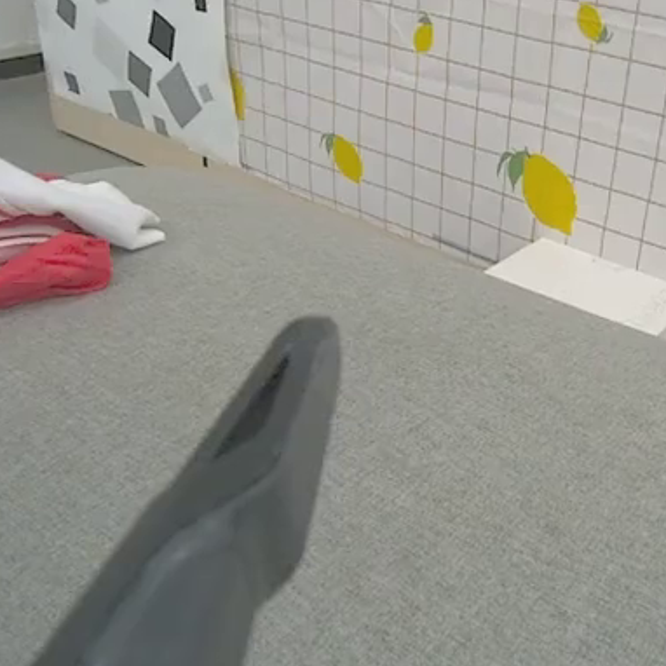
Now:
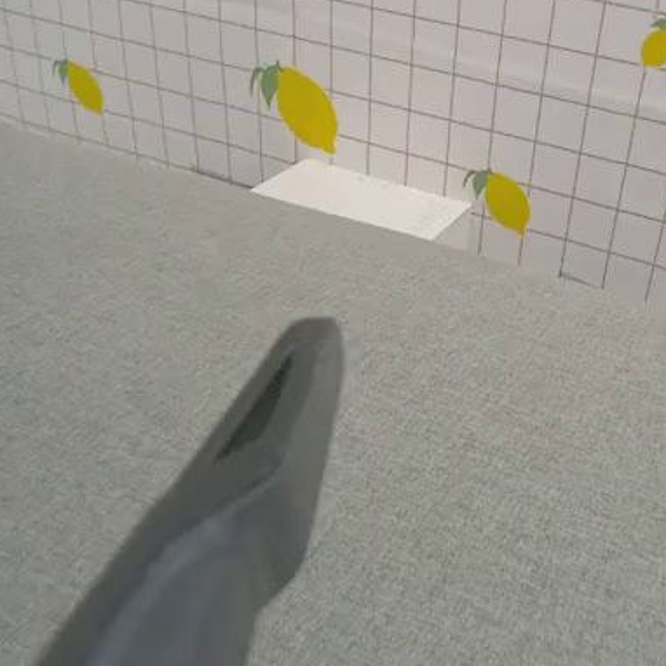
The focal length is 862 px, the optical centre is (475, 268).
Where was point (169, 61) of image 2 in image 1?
[426, 141]
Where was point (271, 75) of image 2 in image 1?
[518, 160]
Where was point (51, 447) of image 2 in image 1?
[468, 536]
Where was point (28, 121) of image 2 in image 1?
[293, 183]
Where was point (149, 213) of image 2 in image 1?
[488, 321]
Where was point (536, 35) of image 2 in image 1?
out of view
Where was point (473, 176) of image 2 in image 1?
out of view
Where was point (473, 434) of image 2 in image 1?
out of view
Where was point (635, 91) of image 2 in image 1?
out of view
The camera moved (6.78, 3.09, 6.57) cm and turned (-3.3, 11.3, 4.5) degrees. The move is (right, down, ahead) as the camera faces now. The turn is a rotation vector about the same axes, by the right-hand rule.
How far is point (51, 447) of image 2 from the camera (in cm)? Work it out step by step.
Same point in image 1: (468, 536)
Lens distortion: small
Corrected for the turn = (468, 536) rotated by (3.3, -11.3, -4.5) degrees = (317, 493)
Parallax in x = 317 - 51 = 266 px
Pixels from centre = 317 - 475 = -158 px
Depth = (focal length * move right - pixels from centre * move ahead) / parallax = (862 * 6.78 - (-158) * 6.57) / 266 = (5844.36 - (-1038.06)) / 266 = 6882.42 / 266 = 25.9 cm
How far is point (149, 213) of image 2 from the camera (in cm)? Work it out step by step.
Same point in image 1: (488, 321)
Lens distortion: small
Corrected for the turn = (488, 321) rotated by (3.3, -11.3, -4.5) degrees = (319, 277)
Parallax in x = 319 - 149 = 170 px
Pixels from centre = 319 - 475 = -156 px
Depth = (focal length * move right - pixels from centre * move ahead) / parallax = (862 * 6.78 - (-156) * 6.57) / 170 = (5844.36 - (-1024.92)) / 170 = 6869.28 / 170 = 40.4 cm
